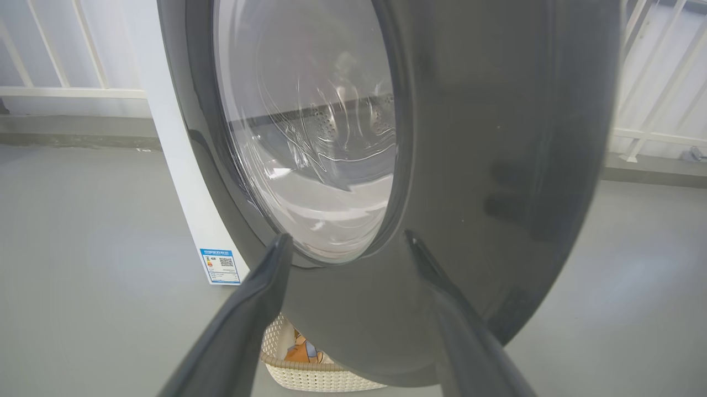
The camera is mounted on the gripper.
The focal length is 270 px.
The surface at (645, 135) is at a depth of 115.9 cm.
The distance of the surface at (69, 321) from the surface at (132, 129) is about 98.4 cm.
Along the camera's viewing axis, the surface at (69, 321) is 52.1 cm out.
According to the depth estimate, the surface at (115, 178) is 98.7 cm from the camera.
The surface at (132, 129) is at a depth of 121.1 cm.
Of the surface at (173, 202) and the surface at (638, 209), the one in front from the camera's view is the surface at (173, 202).
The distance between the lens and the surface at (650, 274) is 75.1 cm.
